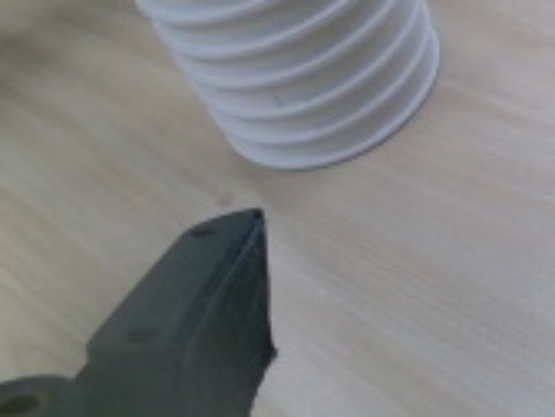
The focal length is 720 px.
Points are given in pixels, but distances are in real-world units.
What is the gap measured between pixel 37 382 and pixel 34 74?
12.55 inches

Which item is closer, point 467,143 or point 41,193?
point 467,143

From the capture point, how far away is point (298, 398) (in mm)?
197

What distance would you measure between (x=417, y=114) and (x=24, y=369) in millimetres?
153

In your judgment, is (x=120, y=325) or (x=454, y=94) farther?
(x=454, y=94)

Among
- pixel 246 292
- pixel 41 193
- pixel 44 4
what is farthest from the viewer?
pixel 44 4

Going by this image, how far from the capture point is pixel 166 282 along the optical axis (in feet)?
0.288

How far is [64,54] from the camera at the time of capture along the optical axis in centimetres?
37.2

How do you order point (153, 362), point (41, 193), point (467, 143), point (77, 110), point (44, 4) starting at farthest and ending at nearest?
point (44, 4) → point (77, 110) → point (41, 193) → point (467, 143) → point (153, 362)

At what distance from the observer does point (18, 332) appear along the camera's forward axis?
0.854ft

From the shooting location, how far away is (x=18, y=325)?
26.3cm

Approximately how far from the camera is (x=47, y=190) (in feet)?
1.002

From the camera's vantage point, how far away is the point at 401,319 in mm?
199

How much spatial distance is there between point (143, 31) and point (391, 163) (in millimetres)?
169

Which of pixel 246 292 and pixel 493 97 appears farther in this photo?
pixel 493 97

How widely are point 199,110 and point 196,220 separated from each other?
59 millimetres

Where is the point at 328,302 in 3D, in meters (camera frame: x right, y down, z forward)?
(0.016, 0.028, 0.213)

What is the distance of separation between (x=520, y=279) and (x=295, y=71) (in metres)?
0.091

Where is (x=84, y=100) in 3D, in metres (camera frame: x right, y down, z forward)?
(-0.082, -0.047, 0.338)

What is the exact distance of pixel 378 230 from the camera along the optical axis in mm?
222

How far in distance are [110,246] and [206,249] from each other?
0.590 feet

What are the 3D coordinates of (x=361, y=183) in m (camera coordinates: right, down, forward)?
(0.028, -0.008, 0.237)

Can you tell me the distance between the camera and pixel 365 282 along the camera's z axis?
0.212m
